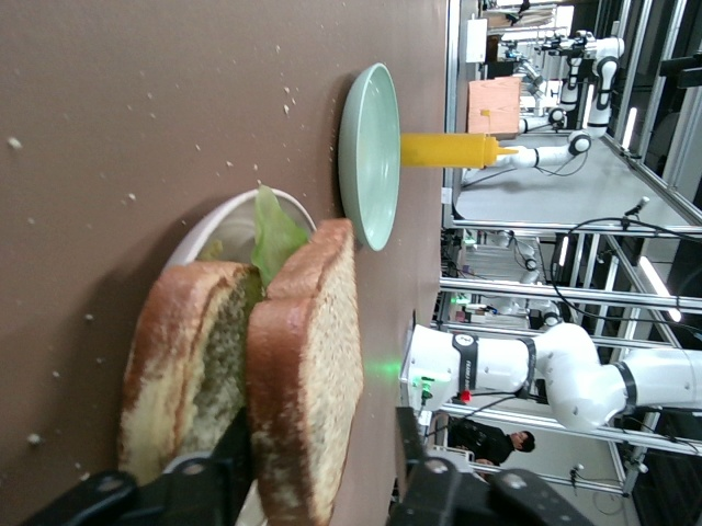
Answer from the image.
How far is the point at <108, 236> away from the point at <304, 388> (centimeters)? approx 10.7 centimeters
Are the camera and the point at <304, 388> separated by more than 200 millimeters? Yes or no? No.
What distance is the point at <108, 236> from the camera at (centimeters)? Around 16.4 centimeters.
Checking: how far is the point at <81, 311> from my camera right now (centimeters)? The camera is 15.5 centimeters from the point at <81, 311>.
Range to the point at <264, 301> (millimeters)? It's 129 millimeters away.
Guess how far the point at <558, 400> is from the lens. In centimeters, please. Looks like 82.1 centimeters.
